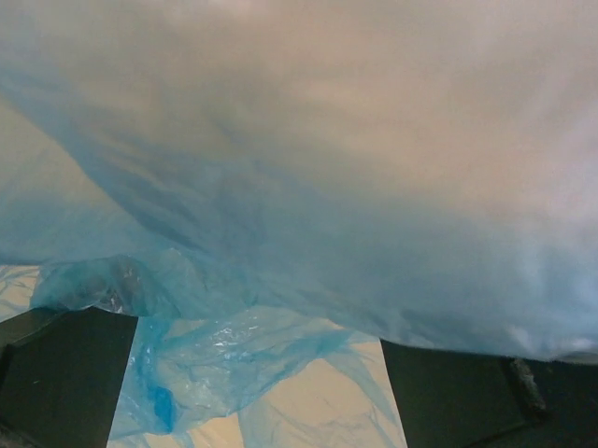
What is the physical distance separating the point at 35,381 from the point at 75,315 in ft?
0.063

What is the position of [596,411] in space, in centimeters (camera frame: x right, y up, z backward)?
(3.9, -2.4, -5.6)

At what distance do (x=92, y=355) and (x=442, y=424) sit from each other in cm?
8.7

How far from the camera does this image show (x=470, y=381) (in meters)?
0.083

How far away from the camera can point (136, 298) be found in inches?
5.38

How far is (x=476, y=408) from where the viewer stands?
81 millimetres

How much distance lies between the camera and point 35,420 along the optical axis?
0.074 meters

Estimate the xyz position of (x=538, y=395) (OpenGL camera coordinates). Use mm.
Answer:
(36, -26, -64)

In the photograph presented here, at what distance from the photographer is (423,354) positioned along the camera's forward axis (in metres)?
0.106

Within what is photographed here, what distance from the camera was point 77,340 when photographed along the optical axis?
91 mm

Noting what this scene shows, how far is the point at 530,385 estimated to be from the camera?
6.6 centimetres

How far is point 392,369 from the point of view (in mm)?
128

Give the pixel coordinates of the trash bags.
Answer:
(238, 187)
